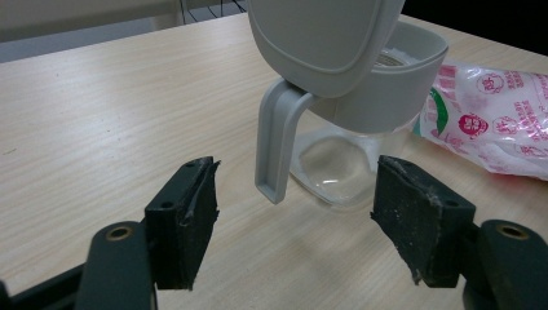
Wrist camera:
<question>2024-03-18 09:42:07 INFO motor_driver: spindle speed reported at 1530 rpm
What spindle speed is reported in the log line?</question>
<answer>1530 rpm</answer>
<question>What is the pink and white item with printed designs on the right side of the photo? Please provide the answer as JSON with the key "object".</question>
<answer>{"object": "plastic package"}</answer>
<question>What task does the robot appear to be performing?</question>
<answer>Reaching for the grey handle</answer>
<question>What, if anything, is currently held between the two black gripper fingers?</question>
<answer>Nothing</answer>
<question>From the spot at (164, 222), how far is the spot at (195, 36), in m?</question>
<answer>approx 0.418m</answer>
<question>Range to the spot at (195, 36), in m?</question>
<answer>That's 0.425m.</answer>
<question>Estimate how far from the lens the light grey lid at (323, 32) is. Use m.</question>
<answer>About 0.108m from the camera.</answer>
<question>Camera distance of the bag at (496, 122), in m?</question>
<answer>The depth is 0.243m.</answer>
